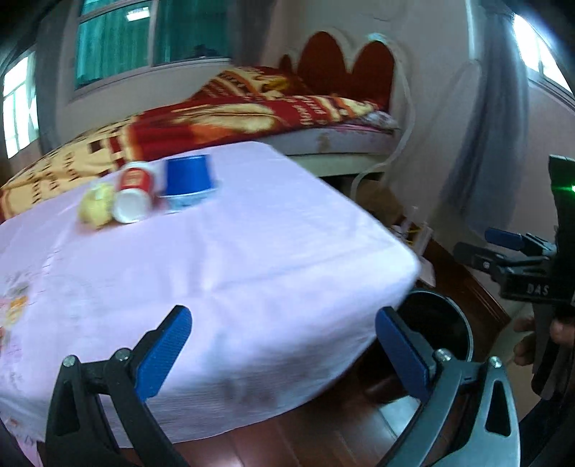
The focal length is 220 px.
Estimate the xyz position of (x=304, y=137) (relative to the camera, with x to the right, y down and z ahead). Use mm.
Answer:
(79, -366, 683)

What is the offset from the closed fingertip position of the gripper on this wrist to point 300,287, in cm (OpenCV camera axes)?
(1.7, 0.1, 5.2)

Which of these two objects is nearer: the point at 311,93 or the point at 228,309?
the point at 228,309

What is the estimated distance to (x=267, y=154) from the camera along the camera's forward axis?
0.471 metres

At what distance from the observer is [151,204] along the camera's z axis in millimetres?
296

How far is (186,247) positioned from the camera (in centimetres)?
22.0

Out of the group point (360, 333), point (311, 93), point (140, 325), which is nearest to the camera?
point (140, 325)

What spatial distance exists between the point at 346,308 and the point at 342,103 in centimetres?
82.6

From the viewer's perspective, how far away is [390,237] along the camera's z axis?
235 mm

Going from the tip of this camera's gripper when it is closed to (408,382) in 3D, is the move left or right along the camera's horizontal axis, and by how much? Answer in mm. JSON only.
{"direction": "right", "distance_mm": 53}

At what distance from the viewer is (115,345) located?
0.415 ft

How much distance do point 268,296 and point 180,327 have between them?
8.6 centimetres

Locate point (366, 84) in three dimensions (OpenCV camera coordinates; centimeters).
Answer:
(44.6, -83.8, 85.3)

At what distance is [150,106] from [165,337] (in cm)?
208.2

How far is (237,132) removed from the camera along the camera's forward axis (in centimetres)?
55.3

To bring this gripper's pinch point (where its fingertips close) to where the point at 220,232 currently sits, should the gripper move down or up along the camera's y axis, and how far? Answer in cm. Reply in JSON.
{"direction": "up", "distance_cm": 4.9}

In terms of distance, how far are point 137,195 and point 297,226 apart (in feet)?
0.699

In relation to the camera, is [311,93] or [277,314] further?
[311,93]

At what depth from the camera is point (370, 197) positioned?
1.038 metres

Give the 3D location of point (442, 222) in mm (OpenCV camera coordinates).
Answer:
(737, -103, 800)

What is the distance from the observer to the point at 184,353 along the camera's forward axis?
13.4 cm

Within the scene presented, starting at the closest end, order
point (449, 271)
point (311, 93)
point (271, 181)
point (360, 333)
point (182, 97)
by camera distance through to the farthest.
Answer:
point (360, 333) → point (271, 181) → point (449, 271) → point (311, 93) → point (182, 97)

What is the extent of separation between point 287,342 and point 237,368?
0.043 meters

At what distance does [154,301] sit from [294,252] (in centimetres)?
14.0

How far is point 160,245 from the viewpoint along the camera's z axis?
0.727 ft

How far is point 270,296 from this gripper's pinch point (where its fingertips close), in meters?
0.045

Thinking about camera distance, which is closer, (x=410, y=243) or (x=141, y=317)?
(x=141, y=317)
